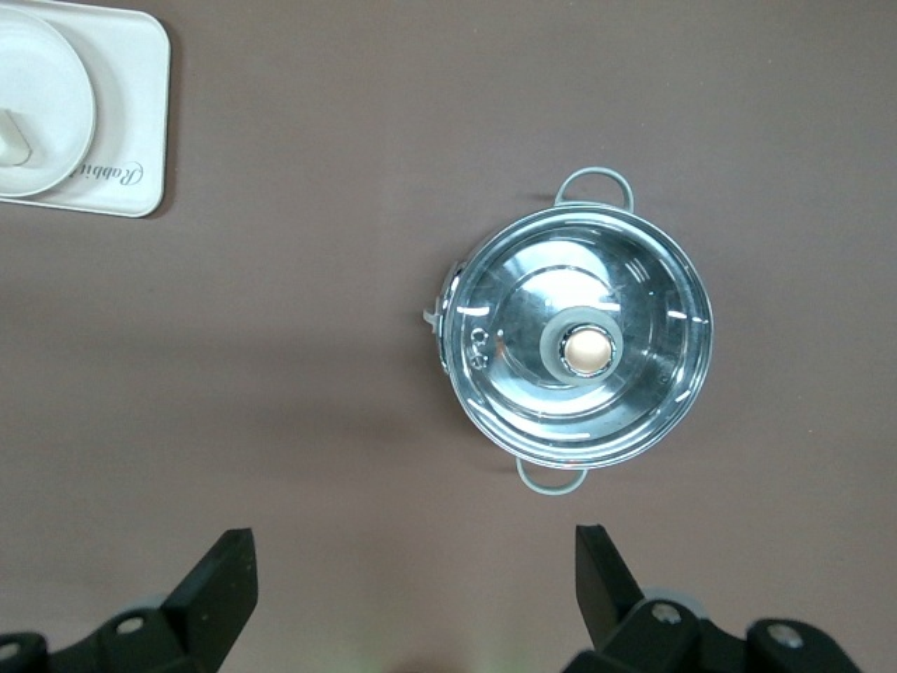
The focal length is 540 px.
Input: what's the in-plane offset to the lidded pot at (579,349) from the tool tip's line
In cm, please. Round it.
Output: right: 12 / up: 2
